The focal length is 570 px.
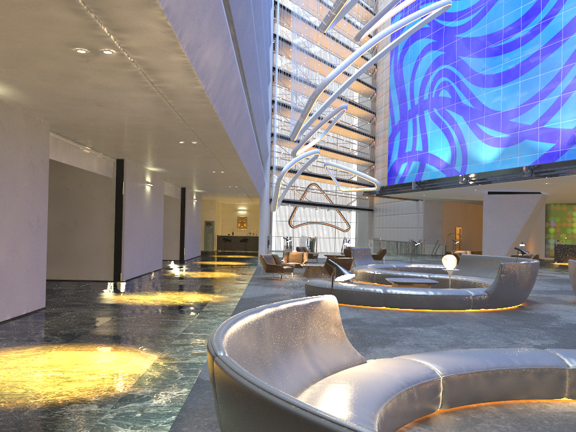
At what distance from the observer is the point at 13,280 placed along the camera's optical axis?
30.8 ft

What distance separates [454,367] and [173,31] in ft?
13.4

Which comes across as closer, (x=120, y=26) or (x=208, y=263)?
(x=120, y=26)

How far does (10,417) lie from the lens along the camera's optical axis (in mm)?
4615

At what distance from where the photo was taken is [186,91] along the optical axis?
809 cm

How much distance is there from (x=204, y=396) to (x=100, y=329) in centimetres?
396

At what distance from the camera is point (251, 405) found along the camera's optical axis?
6.71 feet

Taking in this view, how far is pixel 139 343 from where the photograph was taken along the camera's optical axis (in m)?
7.64

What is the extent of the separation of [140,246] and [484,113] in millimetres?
21703

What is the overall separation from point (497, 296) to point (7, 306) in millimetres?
8986

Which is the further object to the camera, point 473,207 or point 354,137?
point 354,137

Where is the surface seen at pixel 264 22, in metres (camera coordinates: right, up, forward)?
(-1.13, 9.35, 28.02)

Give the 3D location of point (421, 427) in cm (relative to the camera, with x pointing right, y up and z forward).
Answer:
(106, -168, 451)

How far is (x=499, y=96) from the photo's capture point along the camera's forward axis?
1204 inches

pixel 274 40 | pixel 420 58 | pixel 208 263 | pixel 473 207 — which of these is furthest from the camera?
pixel 473 207

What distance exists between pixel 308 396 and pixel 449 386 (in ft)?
5.12

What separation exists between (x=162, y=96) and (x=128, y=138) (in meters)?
4.39

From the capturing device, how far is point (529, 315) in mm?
11047

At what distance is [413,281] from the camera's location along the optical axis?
535 inches

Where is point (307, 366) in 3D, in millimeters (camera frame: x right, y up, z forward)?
(150, -1162, 4397)

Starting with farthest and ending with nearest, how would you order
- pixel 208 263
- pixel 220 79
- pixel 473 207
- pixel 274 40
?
pixel 473 207
pixel 274 40
pixel 208 263
pixel 220 79

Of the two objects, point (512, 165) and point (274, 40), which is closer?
point (512, 165)

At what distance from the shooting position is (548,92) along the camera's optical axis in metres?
27.2
